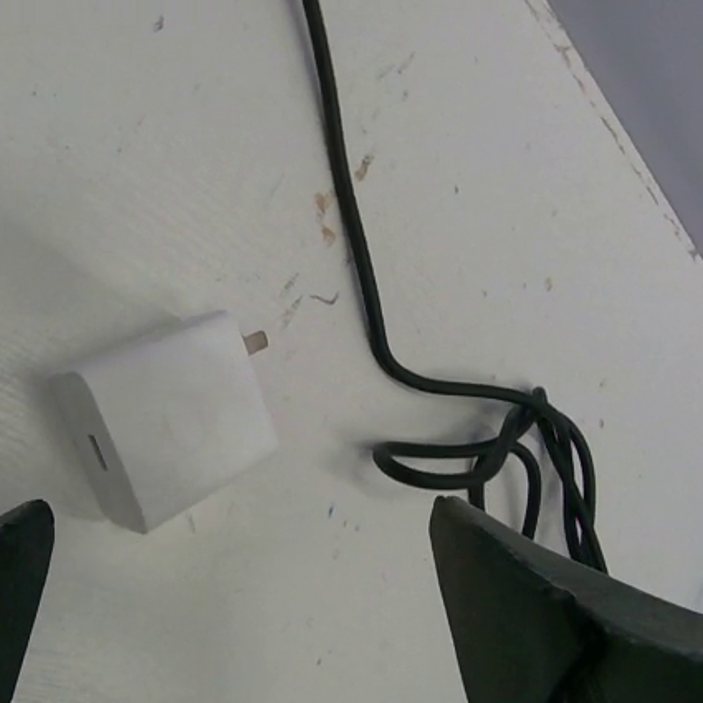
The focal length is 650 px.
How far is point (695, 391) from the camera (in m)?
0.528
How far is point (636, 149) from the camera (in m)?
0.489
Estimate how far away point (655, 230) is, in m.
0.486
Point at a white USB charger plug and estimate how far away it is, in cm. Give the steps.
Position in the image: (166, 419)
Edge pixels: (82, 459), (257, 384)
Span in the image = √((257 - 82)² + (459 - 384)²) = 190 px
Physical span ≈ 6.1 cm
Depth = focal length × physical span / span in the image = 650 × 6.1 / 190 = 20.9 cm
